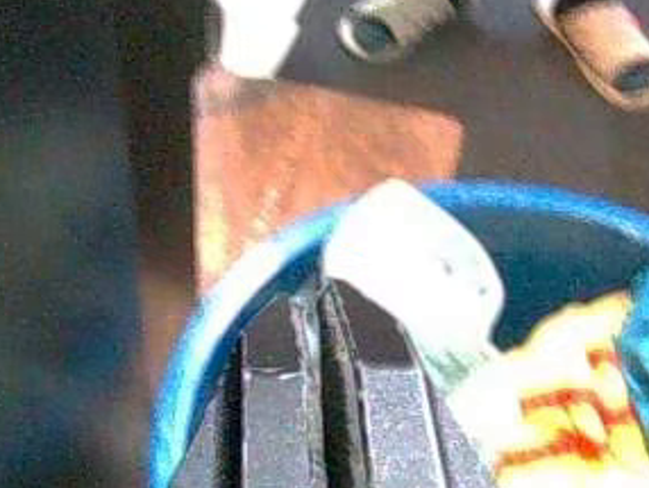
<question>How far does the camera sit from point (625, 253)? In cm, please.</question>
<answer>48.2 cm.</answer>
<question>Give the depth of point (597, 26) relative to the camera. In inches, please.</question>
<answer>56.3 in.</answer>
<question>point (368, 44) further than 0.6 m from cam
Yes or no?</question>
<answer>Yes.</answer>
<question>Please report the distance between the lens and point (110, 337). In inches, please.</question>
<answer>14.4 in.</answer>
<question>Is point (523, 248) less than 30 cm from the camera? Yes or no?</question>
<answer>No.</answer>
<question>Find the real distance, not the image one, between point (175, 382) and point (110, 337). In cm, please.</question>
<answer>3.8 cm.</answer>
